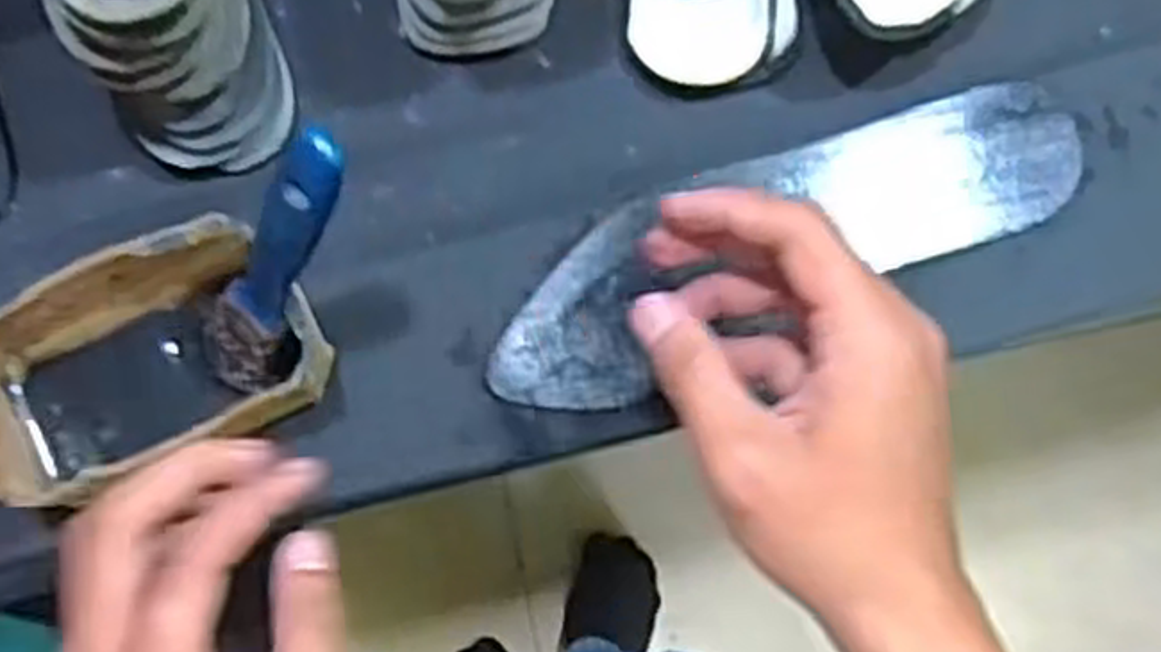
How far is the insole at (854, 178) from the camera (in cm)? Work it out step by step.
Edges: (486, 372), (1068, 112)
Real span parallel to the image plane ~ 25.7 cm
Span in pixels = sqrt((1068 - 486)**2 + (372 - 112)**2) = 637 px
Focal length ~ 1290 px
Depth = focal length * real span / span in pixels = 1290 * 25.7 / 637 = 52.0 cm
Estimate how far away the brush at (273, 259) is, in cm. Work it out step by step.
Edges: (340, 145), (226, 384)
Real span parallel to the image plane ~ 9.1 cm
Span in pixels = sqrt((340 - 226)**2 + (384 - 145)**2) = 265 px
Depth = focal length * real span / span in pixels = 1290 * 9.1 / 265 = 44.3 cm
